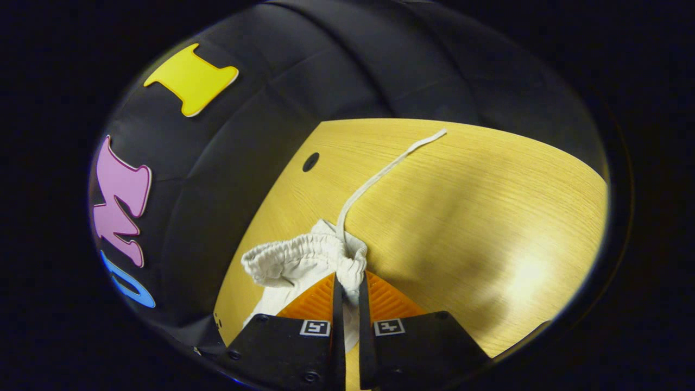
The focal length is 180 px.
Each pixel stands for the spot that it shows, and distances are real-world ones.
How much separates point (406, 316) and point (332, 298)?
0.048 m

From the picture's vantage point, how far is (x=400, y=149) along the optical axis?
20.5 centimetres

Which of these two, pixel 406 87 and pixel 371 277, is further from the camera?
pixel 406 87

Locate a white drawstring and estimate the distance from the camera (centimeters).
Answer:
(380, 176), 20.6 centimeters

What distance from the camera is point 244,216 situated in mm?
436

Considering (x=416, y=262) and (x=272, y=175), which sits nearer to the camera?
(x=416, y=262)

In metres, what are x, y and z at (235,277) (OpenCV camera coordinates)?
(-0.320, 0.250, 0.373)

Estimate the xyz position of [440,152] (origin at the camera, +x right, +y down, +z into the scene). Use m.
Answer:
(0.099, -0.058, 0.163)

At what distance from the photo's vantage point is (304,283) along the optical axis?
0.174 m

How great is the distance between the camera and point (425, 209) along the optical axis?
0.148 meters

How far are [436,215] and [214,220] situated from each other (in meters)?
0.498

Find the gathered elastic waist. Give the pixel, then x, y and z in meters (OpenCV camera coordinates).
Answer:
(304, 254), at (-0.047, 0.066, 0.173)

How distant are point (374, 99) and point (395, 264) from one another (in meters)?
0.512

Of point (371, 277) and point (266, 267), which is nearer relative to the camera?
point (371, 277)

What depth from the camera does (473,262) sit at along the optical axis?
98mm

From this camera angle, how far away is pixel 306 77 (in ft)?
1.183

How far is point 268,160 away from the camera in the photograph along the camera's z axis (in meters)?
0.422

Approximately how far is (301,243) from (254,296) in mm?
248

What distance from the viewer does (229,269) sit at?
436 mm
